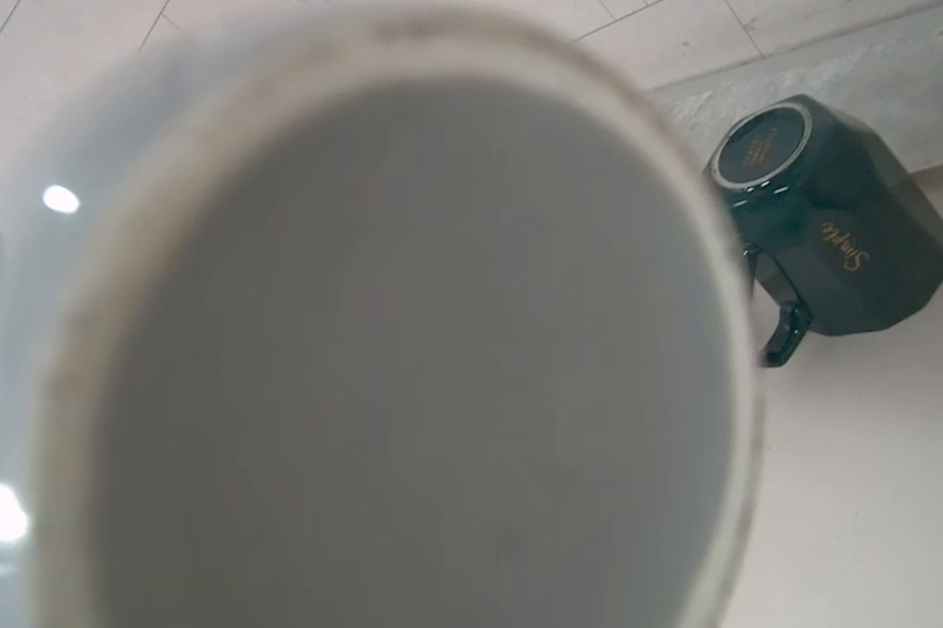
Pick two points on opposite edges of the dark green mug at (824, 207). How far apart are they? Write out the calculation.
True size ≈ 13.1 cm
Edge pixels: (787, 99), (868, 331)
Size in pixels = √((868 − 787)² + (331 − 99)²) = 246 px
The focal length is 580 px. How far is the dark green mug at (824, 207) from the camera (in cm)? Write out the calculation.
Distance = focal length × true size ÷ size in pixels = 580 × 13.1 ÷ 246 = 30.9 cm
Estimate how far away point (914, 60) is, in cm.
38.8
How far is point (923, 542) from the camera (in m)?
0.269
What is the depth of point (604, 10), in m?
0.538
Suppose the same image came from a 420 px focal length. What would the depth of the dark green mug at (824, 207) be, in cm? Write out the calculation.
Distance = focal length × true size ÷ size in pixels = 420 × 13.1 ÷ 246 = 22.4 cm
